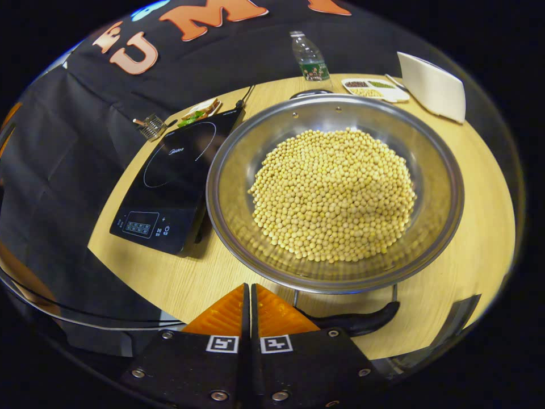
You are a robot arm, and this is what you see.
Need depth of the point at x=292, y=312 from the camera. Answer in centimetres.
9 cm.
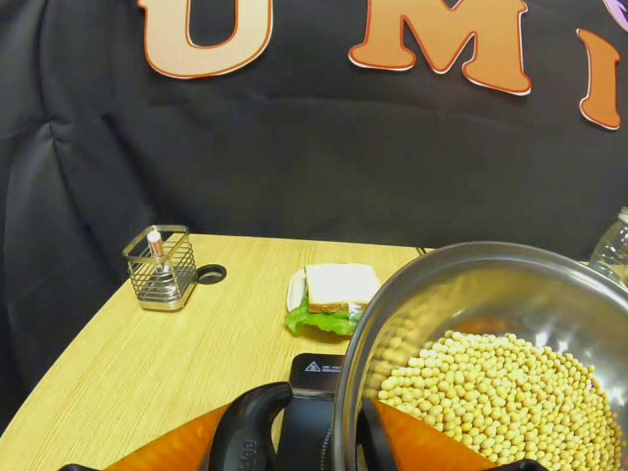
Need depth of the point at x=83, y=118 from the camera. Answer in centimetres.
53 cm.
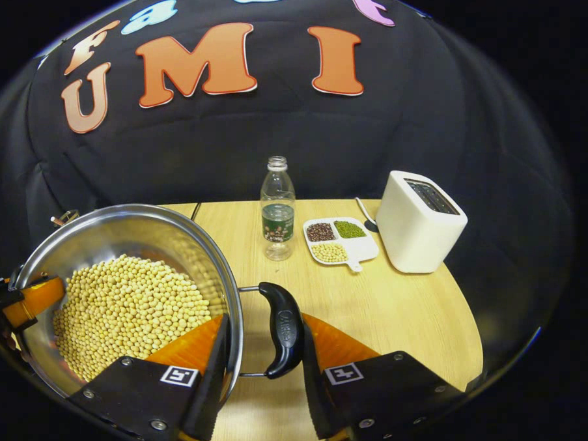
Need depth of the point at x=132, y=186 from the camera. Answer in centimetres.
57 cm.
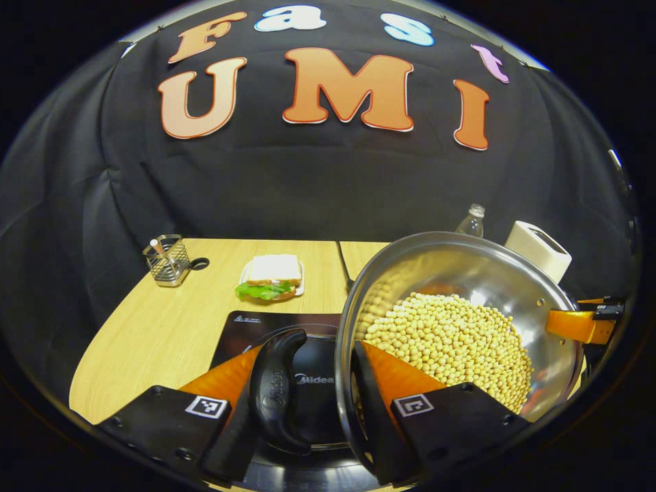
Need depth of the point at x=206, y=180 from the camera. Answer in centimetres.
57 cm.
